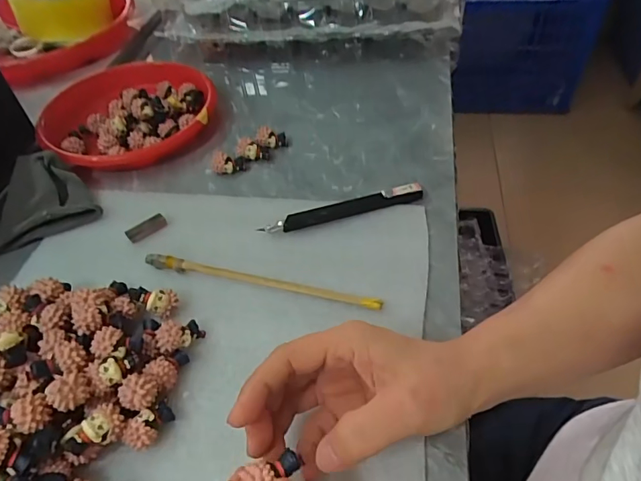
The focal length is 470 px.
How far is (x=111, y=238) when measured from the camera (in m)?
0.39

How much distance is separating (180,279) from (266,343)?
88 mm

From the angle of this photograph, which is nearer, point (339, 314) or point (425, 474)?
point (425, 474)

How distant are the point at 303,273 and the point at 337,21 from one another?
332 mm

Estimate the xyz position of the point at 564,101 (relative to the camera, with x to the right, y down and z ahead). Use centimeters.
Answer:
(99.8, -57.0, 192.5)

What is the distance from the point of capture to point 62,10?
25.99 inches

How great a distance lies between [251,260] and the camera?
1.179ft

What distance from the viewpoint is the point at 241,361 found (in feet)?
1.02

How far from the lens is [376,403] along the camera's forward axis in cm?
21.4

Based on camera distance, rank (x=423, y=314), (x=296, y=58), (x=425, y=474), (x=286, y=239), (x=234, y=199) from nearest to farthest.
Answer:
(x=425, y=474), (x=423, y=314), (x=286, y=239), (x=234, y=199), (x=296, y=58)

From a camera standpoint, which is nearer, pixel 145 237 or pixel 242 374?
pixel 242 374

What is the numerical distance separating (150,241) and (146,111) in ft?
0.52

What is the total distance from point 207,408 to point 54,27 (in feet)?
2.12

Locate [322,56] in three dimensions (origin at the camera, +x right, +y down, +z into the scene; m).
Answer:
(0.002, -0.224, 0.573)

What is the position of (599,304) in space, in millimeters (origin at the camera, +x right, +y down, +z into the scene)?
(162, 37, 274)

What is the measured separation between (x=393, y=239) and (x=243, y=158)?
0.17 m

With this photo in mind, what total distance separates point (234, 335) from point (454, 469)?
160mm

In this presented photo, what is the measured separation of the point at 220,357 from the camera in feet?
1.03

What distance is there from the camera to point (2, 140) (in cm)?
47.9

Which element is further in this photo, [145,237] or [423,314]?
[145,237]

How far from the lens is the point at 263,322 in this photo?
1.078 feet

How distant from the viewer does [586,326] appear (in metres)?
0.27

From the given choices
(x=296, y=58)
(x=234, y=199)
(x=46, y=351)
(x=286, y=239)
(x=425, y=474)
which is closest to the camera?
(x=425, y=474)
